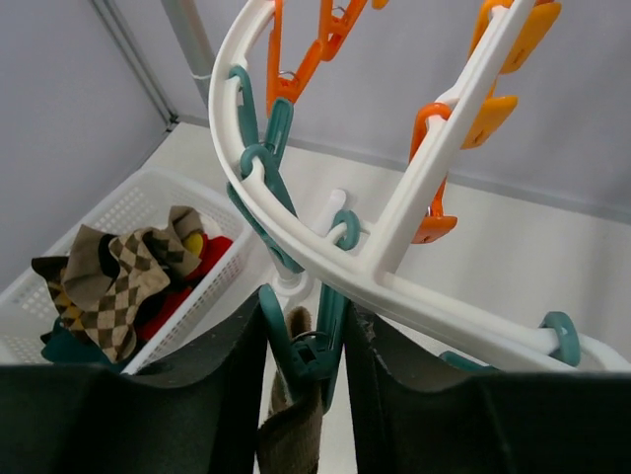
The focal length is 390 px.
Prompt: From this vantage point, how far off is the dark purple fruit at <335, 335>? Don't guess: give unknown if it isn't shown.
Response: unknown

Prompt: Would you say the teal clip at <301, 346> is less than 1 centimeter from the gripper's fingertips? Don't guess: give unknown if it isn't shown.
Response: nope

